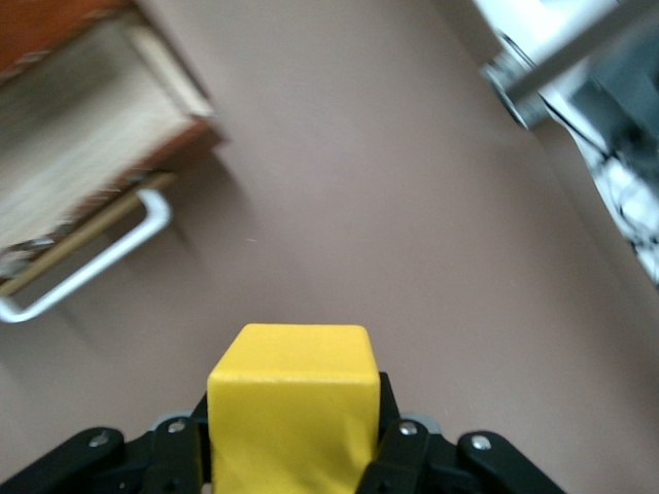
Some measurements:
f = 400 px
**If you stretched a string from point (x=473, y=180) straight to point (x=560, y=211), how long would it be? Give it in metres. Just the number.**
0.124

**Please tell me whether the handle @ (x=89, y=269) or the block @ (x=292, y=411) is farther from the camera.**
handle

**How far are the handle @ (x=89, y=269) and the block @ (x=292, y=411) from each other? Give it in metres. Just the number.**
0.311

